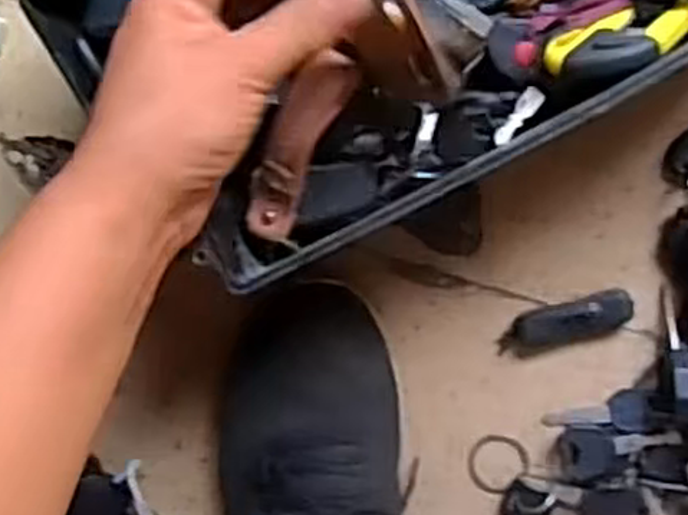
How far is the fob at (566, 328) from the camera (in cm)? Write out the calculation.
Edges: (498, 341), (635, 307)
Real span ~ 7.4 cm
Apparent span = sqrt((635 - 498)**2 + (341 - 307)**2) = 141 px
Focal length ~ 1010 px
Distance = focal length * real span / apparent span = 1010 * 7.4 / 141 = 53.0 cm
